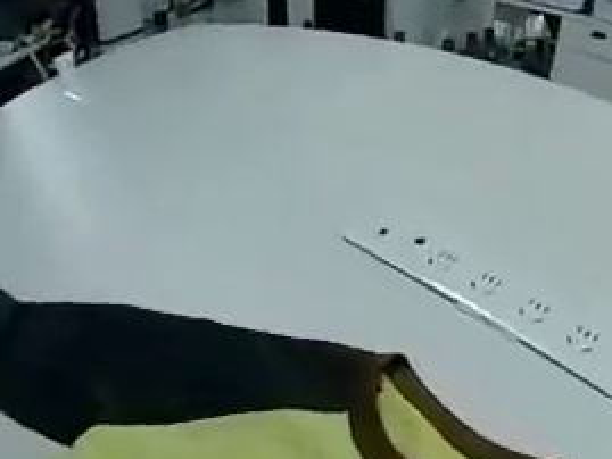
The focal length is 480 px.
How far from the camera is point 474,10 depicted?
2537 mm

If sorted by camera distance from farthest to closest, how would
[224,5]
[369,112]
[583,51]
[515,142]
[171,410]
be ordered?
[224,5], [583,51], [369,112], [515,142], [171,410]

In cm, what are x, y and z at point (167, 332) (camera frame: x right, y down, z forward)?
(-10.3, 6.8, 33.6)

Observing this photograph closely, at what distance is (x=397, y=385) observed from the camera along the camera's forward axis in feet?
0.871

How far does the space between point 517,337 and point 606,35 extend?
2.021 metres

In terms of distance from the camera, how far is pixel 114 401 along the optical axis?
0.289 m

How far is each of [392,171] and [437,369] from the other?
0.258 m

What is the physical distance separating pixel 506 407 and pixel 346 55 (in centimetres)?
80.7

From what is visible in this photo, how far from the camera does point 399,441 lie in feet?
0.767

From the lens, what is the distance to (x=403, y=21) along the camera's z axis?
253.7 cm

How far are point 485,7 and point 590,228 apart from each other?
8.752 ft

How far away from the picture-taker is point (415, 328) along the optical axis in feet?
1.021

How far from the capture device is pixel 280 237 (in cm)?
41.9

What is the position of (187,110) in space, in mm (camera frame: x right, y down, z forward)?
(-200, -200, 760)

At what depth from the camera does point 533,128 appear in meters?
0.574

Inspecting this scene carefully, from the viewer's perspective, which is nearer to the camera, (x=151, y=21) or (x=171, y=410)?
(x=171, y=410)

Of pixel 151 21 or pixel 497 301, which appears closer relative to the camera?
pixel 497 301

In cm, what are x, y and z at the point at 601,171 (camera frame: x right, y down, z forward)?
(32.4, -8.3, 47.3)

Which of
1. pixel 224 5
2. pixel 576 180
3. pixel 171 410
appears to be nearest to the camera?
pixel 171 410

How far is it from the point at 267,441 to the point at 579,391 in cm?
19.2

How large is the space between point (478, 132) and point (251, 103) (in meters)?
0.344

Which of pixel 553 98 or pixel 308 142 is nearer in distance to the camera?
pixel 308 142

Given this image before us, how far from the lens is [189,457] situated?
23.8 centimetres
